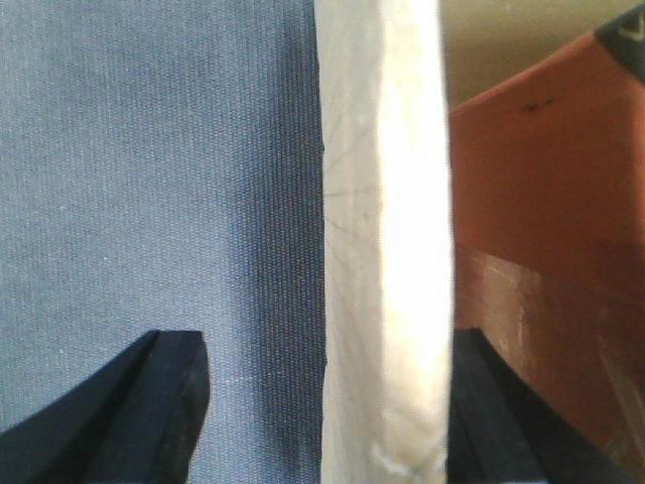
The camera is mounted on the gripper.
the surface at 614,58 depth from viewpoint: 3.7 inches.
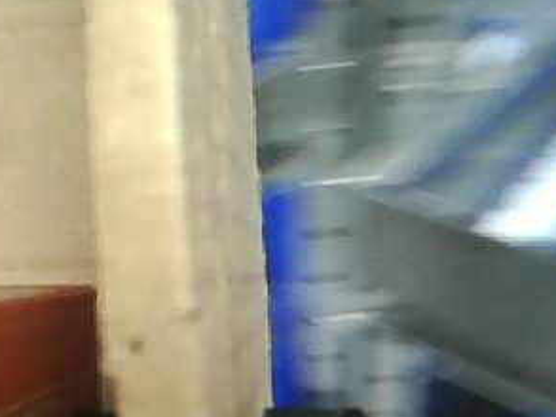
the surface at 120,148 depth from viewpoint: 3.1 inches.
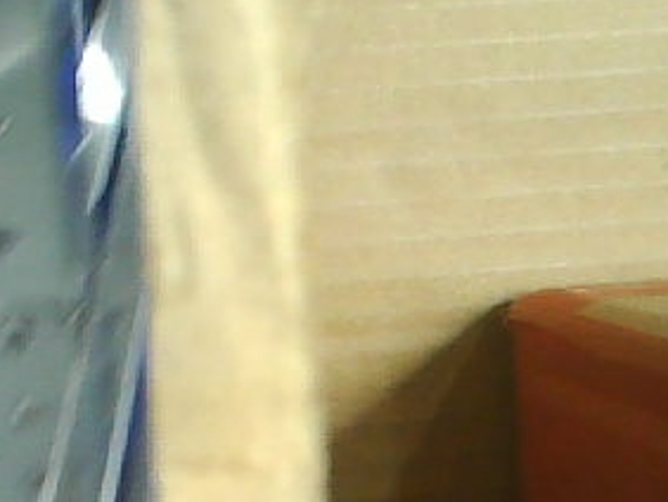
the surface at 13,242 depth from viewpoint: 14.1 inches.
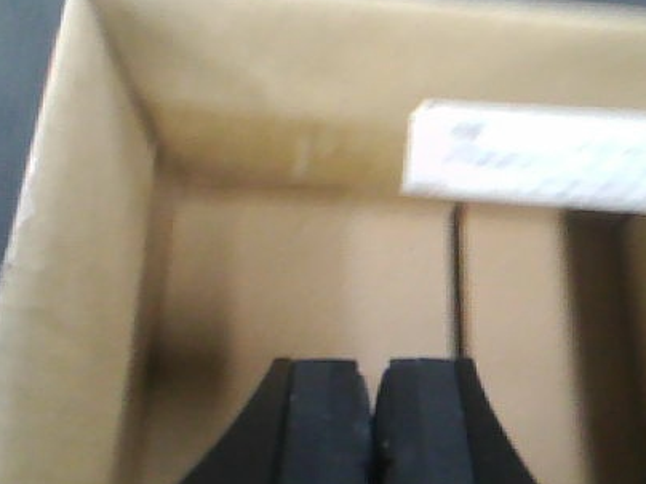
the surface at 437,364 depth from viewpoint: 3.9 inches.
